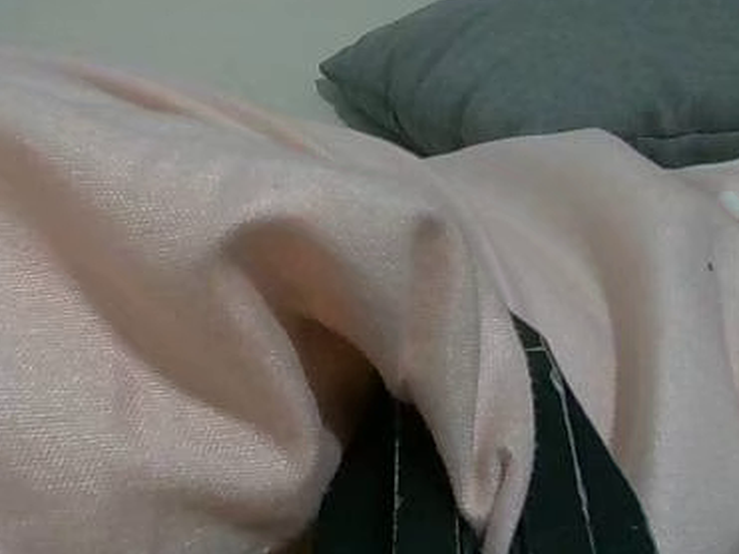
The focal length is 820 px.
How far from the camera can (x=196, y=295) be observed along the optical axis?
0.240 feet

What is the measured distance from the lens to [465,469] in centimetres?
7.3

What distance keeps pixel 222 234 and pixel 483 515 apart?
0.110 feet

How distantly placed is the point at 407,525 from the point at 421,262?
23mm

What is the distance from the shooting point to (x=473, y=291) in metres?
0.077

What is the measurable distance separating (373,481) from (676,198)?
80 mm

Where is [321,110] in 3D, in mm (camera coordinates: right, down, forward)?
(-37, -131, 647)

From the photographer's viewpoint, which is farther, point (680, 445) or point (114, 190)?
point (680, 445)

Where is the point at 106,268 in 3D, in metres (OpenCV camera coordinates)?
(-0.024, -0.001, 0.076)

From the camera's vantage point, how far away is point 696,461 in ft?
0.310

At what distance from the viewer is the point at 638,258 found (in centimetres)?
12.0

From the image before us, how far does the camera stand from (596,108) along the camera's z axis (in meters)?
0.421

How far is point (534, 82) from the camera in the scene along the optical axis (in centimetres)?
44.0

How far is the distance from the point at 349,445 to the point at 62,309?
0.030m

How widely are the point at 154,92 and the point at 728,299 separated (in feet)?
0.305

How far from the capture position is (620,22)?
48.3 centimetres

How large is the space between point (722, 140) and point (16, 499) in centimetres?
44.2

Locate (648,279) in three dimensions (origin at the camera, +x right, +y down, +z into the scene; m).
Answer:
(0.040, 0.000, 0.115)

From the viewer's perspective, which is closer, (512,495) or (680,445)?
(512,495)

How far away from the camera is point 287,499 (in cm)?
7.8

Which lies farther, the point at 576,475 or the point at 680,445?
the point at 680,445
